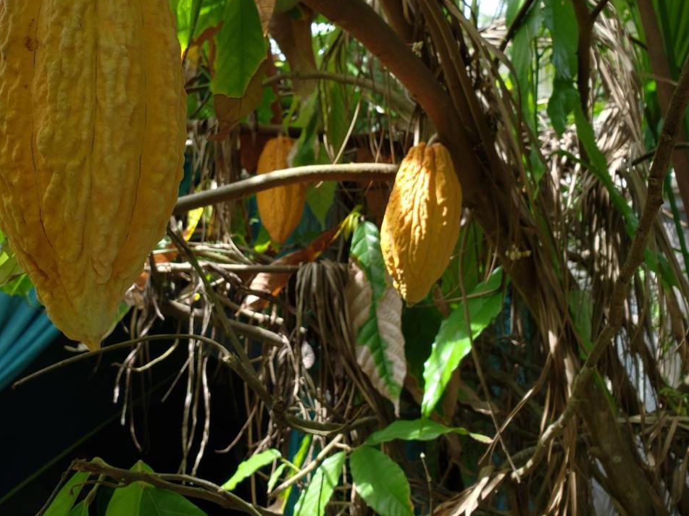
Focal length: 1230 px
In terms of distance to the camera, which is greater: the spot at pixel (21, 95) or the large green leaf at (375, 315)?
The large green leaf at (375, 315).
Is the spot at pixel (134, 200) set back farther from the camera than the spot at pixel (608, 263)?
No.
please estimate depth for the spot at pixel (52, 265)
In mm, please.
Roughly 662 millimeters.
